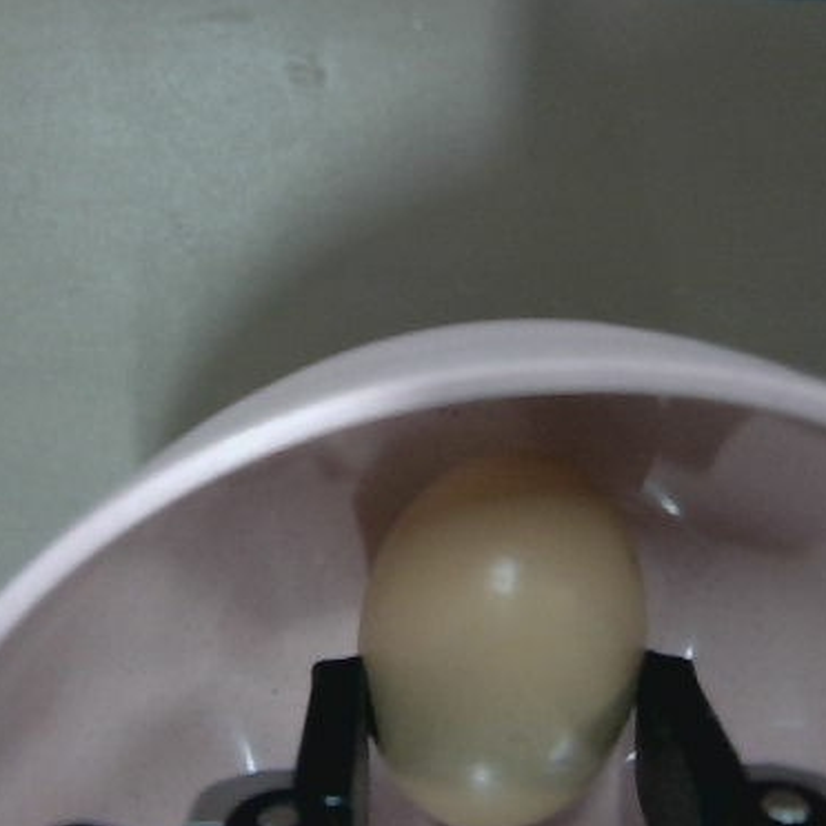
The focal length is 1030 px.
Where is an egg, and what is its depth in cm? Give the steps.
Location: (505, 596)
Edges: (360, 643), (642, 643)
Size in pixels = 642 − 360 = 282 px
Physical size ≈ 4.0 cm
Depth = focal length × physical size ÷ size in pixels = 1030 × 4.0 ÷ 282 = 14.6 cm
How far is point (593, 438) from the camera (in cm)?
15.9
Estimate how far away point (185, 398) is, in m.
0.166
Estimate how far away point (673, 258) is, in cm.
16.1
